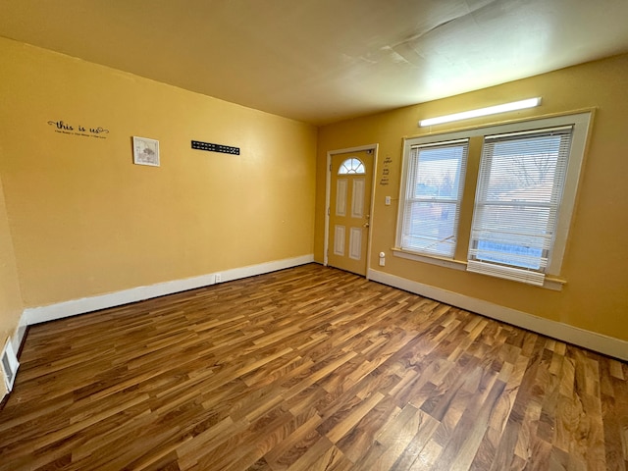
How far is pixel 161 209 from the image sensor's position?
3168 mm

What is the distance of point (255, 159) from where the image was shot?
4000 mm

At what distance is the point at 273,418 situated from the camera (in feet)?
5.12

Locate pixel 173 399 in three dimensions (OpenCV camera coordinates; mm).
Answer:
(-941, 1099, 1677)

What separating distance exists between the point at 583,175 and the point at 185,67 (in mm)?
4015

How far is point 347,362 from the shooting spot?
6.92 ft

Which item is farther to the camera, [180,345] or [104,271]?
[104,271]

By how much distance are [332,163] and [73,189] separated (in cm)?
362

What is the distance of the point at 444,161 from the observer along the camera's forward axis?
3268 mm

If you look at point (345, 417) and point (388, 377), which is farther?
point (388, 377)

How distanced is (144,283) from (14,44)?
2.51 meters

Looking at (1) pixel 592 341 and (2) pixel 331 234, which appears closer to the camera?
(1) pixel 592 341

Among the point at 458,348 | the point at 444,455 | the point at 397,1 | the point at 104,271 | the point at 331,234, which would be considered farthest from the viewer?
the point at 331,234

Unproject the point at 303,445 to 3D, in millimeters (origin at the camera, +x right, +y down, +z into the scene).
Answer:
(-57, 1169, 1393)

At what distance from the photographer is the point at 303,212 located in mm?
4867

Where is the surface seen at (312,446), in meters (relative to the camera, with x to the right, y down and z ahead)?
(-0.01, 1.17, 1.39)

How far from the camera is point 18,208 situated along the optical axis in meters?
2.36

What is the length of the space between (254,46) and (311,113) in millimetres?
1910

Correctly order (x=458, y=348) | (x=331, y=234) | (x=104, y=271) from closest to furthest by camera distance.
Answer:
(x=458, y=348), (x=104, y=271), (x=331, y=234)

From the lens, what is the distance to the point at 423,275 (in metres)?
3.56

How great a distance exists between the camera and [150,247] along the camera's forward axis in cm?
314

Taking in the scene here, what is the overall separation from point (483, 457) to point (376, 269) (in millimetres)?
2832

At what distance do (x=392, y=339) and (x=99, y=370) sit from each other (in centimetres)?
248
